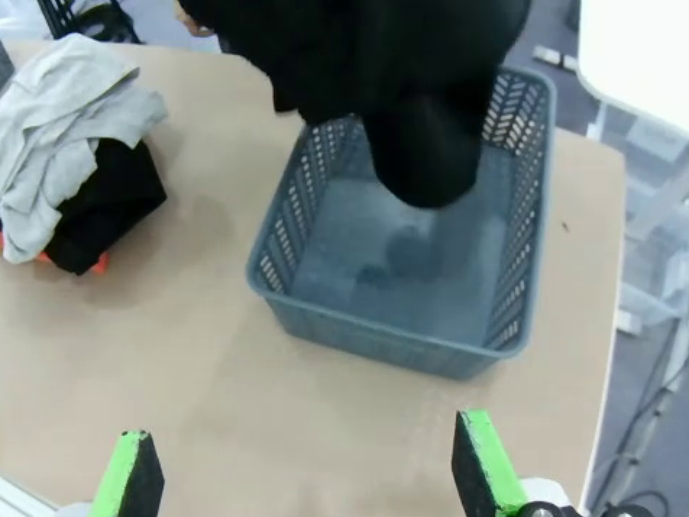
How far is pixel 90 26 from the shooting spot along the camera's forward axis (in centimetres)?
201.9

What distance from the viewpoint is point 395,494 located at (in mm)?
441

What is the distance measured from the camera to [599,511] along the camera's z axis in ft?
3.92

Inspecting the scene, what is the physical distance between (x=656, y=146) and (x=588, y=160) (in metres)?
1.38

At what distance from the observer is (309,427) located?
469mm

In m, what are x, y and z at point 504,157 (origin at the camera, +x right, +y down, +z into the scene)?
(0.186, -0.120, 0.591)

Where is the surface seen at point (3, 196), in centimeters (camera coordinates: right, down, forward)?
(-35.1, -7.1, 46.5)

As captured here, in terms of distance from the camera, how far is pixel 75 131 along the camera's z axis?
477mm

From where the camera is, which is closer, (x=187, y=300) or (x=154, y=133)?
(x=187, y=300)

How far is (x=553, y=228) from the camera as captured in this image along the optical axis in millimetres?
555

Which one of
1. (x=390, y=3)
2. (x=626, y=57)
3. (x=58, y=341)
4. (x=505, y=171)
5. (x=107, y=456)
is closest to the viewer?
(x=390, y=3)

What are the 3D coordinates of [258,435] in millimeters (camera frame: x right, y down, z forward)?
(-80, 163, 467)

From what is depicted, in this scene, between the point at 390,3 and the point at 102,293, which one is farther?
the point at 102,293

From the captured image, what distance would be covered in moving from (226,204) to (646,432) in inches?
52.57

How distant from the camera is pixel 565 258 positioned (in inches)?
21.20

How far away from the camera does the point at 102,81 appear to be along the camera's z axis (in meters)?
0.48

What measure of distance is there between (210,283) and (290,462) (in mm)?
201

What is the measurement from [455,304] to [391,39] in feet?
1.01

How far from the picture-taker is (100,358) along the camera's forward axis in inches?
19.70

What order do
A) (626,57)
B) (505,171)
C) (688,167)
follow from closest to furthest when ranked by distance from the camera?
(505,171), (626,57), (688,167)

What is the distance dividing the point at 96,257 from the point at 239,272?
0.15 metres

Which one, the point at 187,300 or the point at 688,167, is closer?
the point at 187,300

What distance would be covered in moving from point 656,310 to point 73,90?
151.0 centimetres
